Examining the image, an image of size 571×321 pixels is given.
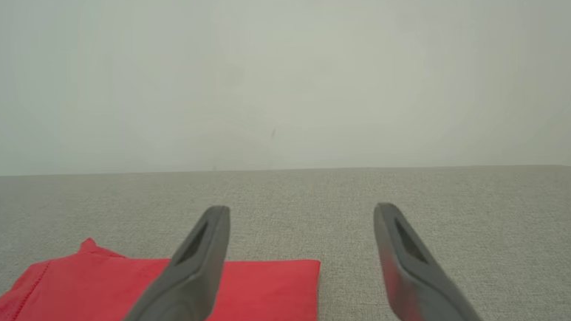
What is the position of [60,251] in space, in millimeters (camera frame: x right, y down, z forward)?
(-214, 87, 350)

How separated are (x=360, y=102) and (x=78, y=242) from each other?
0.447 meters

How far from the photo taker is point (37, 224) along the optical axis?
15.89 inches

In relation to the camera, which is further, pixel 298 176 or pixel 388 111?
pixel 388 111

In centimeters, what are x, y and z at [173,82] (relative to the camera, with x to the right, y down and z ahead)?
(-18.7, -13.1, 64.6)

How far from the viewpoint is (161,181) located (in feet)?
1.607

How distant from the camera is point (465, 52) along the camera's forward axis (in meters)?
0.552

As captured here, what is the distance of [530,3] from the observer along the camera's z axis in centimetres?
51.4

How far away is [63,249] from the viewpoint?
0.352 m

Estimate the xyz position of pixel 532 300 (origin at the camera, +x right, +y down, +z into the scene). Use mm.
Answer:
(183, 103, 239)

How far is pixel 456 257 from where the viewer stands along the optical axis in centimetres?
28.9

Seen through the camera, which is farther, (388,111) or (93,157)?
(93,157)

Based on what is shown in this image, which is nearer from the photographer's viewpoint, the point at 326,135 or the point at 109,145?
the point at 326,135

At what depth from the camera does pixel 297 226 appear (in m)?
0.352

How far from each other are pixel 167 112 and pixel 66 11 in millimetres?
214

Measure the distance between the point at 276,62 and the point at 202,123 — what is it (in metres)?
0.172

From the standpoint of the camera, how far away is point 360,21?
0.563 meters

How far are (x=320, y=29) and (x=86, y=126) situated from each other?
463 mm

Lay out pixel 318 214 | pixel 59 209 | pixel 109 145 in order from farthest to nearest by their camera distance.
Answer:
pixel 109 145
pixel 59 209
pixel 318 214

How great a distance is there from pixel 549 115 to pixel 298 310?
561mm

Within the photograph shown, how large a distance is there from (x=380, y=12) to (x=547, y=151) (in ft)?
1.200

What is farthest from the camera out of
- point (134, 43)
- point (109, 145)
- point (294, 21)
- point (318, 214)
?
point (109, 145)

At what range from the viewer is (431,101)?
23.11 inches
